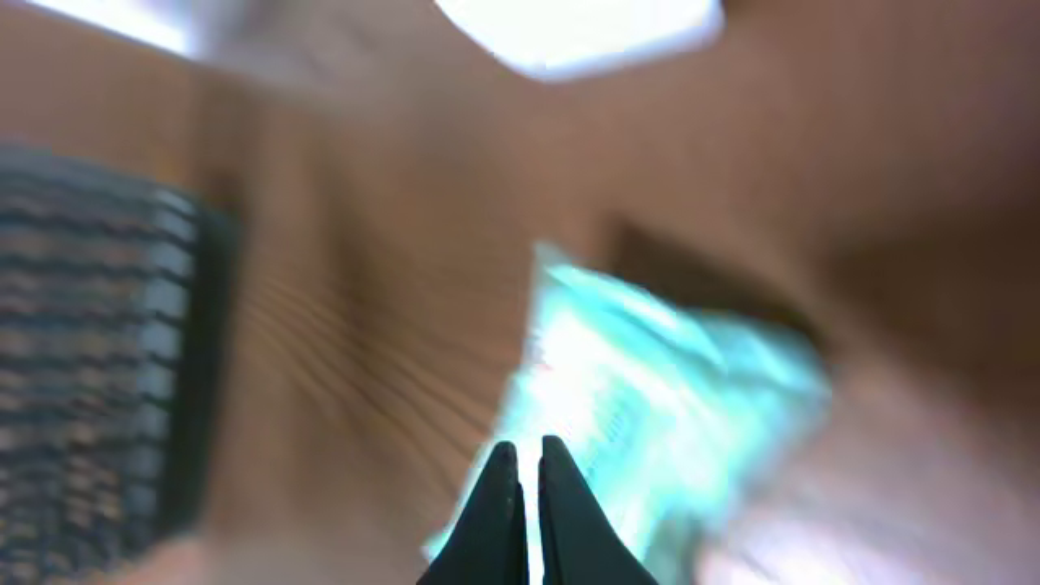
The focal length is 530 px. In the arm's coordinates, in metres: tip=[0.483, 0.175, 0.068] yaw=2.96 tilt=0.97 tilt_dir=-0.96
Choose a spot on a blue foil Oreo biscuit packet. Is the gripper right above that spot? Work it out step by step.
Blue foil Oreo biscuit packet: at (676, 392)
Going straight down, the gripper lands at: (709, 453)
Gap right in the picture ≈ -0.009 m
Gap up in the picture ≈ 0.016 m
Picture right, in the arm's axes = (cos(yaw), sin(yaw)) = (cos(2.96), sin(2.96)) = (-0.984, 0.181)
Picture up, in the arm's axes = (-sin(yaw), cos(yaw)) = (-0.181, -0.984)
Move = gap right · picture right + gap up · picture up = -0.009 · (-0.984, 0.181) + 0.016 · (-0.181, -0.984) = (0.006, -0.017) m
Goal = tip + move = (0.483, 0.175) + (0.006, -0.017) = (0.489, 0.158) m
Distance to move = √(0.006² + (-0.017)²) = 0.018 m
Lined up (within 0.02 m)? 0.018 < 0.02, so yes
